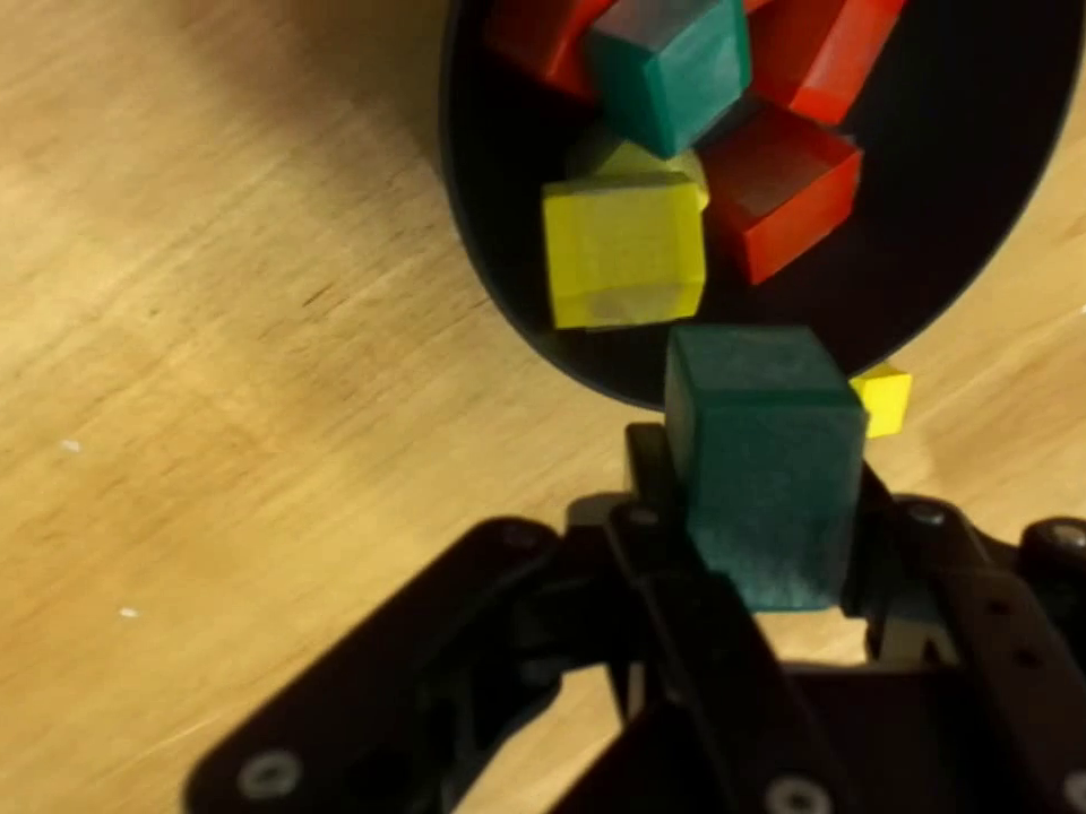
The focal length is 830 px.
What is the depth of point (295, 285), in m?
0.26
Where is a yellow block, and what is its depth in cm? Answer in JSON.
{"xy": [621, 218], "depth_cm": 21.4}
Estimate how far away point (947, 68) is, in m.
0.26
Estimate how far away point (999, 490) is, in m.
0.40
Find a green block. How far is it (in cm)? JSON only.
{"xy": [666, 46], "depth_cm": 19.2}
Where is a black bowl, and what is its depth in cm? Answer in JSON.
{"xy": [958, 114], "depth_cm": 25.8}
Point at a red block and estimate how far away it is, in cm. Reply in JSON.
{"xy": [782, 167], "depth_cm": 25.0}
